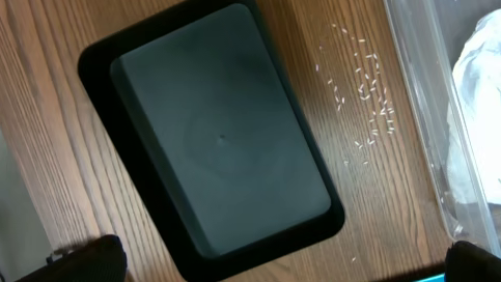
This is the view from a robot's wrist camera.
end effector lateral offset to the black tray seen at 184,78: 4.4 in to the left
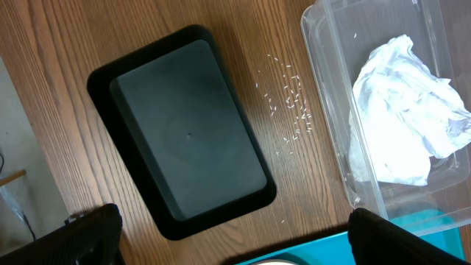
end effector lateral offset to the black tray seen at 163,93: 4.4 in to the left
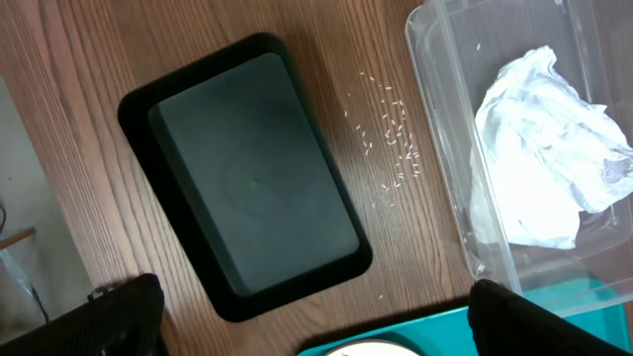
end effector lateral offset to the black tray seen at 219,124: 4.4 in to the left
